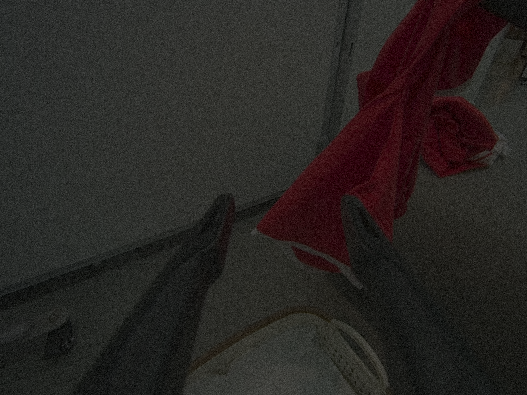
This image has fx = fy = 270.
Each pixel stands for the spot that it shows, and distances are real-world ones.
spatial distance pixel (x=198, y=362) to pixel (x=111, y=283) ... 15.3 inches.
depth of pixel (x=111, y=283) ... 26.0 inches.
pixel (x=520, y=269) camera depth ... 12.5 inches.
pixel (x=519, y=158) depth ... 17.7 inches.
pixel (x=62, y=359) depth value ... 20.6 inches.
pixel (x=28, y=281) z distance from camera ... 23.5 inches.
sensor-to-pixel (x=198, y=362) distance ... 15.1 inches.
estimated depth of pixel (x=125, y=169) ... 22.6 inches.
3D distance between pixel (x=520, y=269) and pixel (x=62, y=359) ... 30.8 inches.
